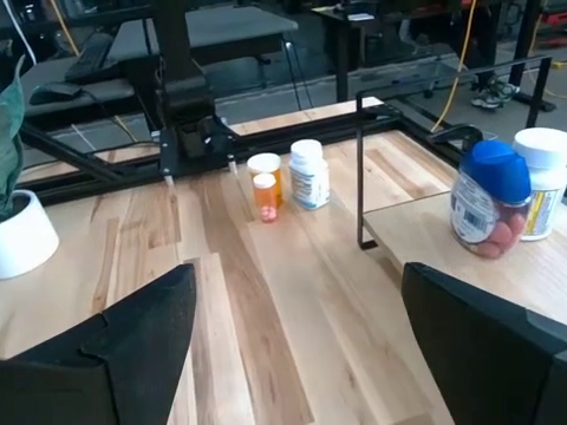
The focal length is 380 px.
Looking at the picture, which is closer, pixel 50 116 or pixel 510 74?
pixel 50 116

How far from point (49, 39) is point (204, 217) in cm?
339.0

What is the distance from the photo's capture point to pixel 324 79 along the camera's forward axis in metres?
3.525

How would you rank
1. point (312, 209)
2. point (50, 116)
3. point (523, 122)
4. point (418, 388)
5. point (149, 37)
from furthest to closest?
point (523, 122), point (149, 37), point (50, 116), point (312, 209), point (418, 388)

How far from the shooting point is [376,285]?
404mm

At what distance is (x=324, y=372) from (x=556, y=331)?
28.3cm

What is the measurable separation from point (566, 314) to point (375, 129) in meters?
0.473

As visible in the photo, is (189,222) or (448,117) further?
(448,117)

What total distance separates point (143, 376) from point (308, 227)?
43.2 centimetres

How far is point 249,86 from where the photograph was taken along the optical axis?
11.321 ft

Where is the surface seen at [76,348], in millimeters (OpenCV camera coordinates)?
(-33, 22, 59)

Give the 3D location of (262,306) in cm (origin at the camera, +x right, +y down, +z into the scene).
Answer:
(-2.2, 9.6, 39.3)

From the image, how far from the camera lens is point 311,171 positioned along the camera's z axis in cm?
49.8

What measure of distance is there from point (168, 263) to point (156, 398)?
0.406m

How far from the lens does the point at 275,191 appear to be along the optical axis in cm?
50.9

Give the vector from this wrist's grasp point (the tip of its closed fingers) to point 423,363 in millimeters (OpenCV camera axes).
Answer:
(110, 107, 214)

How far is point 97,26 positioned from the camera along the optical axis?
3.023 meters

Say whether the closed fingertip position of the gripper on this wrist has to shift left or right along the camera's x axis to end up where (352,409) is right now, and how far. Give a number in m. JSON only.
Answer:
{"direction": "right", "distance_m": 0.047}

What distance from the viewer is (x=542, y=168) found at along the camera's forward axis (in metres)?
0.329

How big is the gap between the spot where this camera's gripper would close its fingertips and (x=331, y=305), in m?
0.290

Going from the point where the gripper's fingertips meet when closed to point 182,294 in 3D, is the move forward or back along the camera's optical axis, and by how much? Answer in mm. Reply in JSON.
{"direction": "back", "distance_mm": 19}

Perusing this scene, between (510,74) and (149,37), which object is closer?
(149,37)

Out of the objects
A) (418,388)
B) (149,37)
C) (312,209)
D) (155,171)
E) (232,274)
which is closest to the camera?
(418,388)

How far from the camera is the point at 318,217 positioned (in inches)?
20.22

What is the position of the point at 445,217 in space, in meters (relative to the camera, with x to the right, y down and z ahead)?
(0.171, 0.006, 0.411)

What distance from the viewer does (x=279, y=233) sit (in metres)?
0.494
